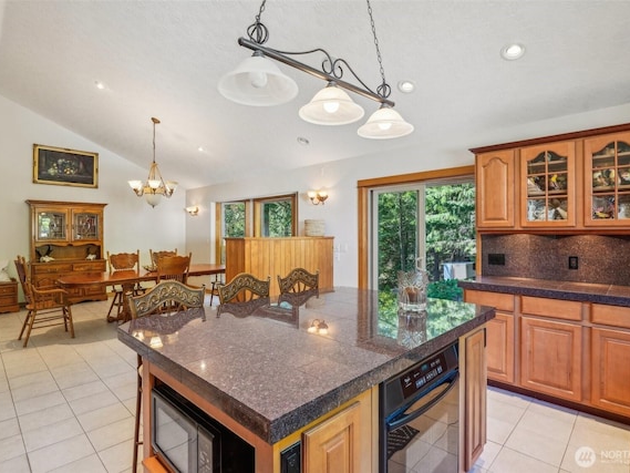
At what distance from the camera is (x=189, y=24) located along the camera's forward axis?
118 inches

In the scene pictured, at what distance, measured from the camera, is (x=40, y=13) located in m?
3.52

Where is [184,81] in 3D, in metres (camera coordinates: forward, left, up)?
(3.88, 1.49, 1.78)

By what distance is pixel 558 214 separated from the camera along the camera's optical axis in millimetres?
2782

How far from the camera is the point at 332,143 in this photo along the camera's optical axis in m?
4.44

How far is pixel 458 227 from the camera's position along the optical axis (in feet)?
12.6

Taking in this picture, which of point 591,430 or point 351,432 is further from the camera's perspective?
point 591,430

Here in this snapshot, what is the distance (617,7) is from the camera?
202 centimetres

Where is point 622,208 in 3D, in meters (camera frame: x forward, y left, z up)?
(2.51, -2.36, 0.21)

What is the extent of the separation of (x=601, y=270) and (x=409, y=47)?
246 cm

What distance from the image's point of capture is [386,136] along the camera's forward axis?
2018 millimetres

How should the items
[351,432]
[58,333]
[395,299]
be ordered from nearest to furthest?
[351,432], [395,299], [58,333]

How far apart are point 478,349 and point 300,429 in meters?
1.33

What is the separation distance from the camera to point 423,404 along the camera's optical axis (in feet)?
4.28

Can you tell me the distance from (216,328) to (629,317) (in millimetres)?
2708

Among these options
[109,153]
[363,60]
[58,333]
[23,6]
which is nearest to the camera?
[363,60]

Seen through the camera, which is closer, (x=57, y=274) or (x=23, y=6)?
(x=23, y=6)

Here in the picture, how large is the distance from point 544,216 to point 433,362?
2191 millimetres

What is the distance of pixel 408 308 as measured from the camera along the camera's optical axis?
1.76m

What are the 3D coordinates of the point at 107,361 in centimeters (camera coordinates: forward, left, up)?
(367, 223, -135)

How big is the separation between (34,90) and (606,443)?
8004 mm

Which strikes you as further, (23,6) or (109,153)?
(109,153)

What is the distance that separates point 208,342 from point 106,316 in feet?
17.5
